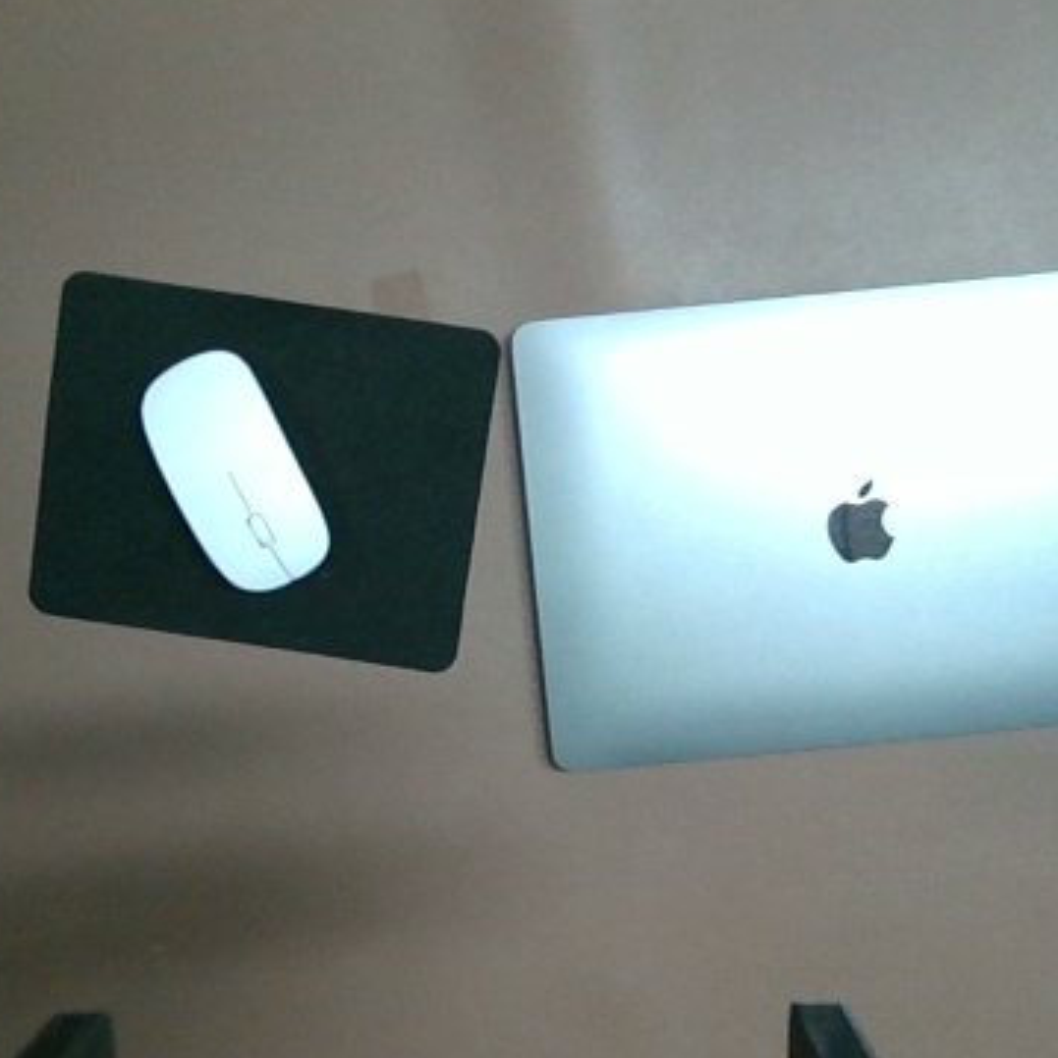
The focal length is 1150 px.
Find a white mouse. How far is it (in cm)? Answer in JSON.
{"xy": [222, 455], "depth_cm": 51.4}
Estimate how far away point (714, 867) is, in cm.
55.1
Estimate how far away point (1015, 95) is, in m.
0.515
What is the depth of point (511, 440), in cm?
53.2
